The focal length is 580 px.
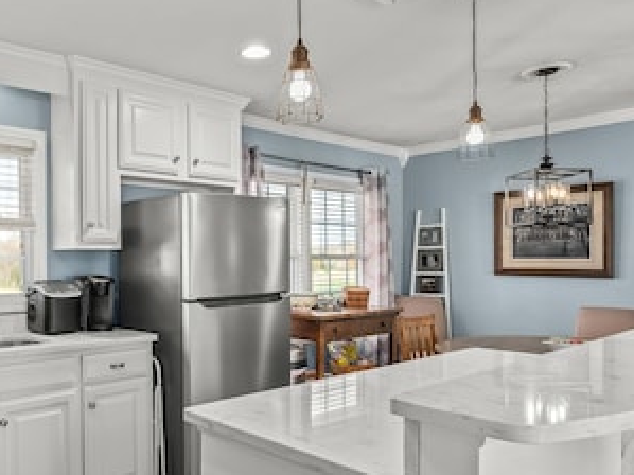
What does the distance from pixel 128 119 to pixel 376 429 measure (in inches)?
95.2

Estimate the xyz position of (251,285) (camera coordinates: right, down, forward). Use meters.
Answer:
(-0.39, 0.27, 3.24)

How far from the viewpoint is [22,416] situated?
2.34 meters

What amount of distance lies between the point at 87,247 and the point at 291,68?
5.91 ft

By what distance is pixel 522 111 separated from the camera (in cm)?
479

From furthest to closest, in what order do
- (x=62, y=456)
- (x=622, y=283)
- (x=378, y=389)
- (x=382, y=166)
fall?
(x=382, y=166) > (x=622, y=283) > (x=62, y=456) > (x=378, y=389)

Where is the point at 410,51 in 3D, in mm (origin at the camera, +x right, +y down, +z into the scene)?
(438, -966, 3313)

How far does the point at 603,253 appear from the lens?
4.91m

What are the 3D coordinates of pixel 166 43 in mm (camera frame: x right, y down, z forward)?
(-771, -973, 2871)

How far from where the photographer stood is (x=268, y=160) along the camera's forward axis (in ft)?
14.8

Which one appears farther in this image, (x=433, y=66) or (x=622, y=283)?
(x=622, y=283)

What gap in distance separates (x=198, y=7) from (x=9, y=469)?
2.20 meters

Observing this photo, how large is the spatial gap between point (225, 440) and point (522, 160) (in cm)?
451

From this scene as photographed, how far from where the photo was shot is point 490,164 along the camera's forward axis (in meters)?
5.49

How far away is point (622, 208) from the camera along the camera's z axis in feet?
16.1

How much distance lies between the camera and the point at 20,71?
2781 millimetres

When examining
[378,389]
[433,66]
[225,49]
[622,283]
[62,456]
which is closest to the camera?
[378,389]

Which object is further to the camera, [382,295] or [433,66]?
[382,295]

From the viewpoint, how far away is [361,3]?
8.67 feet

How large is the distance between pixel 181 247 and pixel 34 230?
0.84m

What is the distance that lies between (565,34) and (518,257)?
236 centimetres

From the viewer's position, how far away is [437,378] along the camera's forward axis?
1.86 meters

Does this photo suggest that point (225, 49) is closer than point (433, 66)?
Yes
